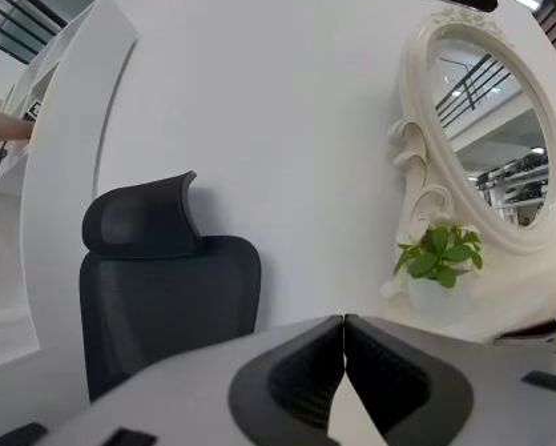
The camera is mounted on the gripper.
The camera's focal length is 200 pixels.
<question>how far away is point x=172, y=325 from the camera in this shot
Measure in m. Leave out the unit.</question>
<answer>0.361</answer>
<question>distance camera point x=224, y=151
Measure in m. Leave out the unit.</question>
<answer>0.476</answer>
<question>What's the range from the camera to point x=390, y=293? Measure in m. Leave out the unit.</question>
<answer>0.299</answer>
